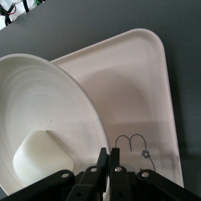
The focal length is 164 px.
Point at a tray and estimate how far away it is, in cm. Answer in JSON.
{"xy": [141, 72], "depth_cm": 19.7}
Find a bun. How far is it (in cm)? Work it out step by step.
Pixel: (42, 158)
Endpoints: (12, 164), (62, 148)
Size in the image = √((62 − 12)² + (164 − 148)²) = 52 px
Real size ≈ 6.4 cm
Depth = focal length × real size ÷ size in the image = 164 × 6.4 ÷ 52 = 20.2 cm
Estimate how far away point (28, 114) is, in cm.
19.3
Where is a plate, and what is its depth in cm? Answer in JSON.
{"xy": [32, 93], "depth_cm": 18.2}
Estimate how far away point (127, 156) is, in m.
0.203
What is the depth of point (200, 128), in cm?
16.8
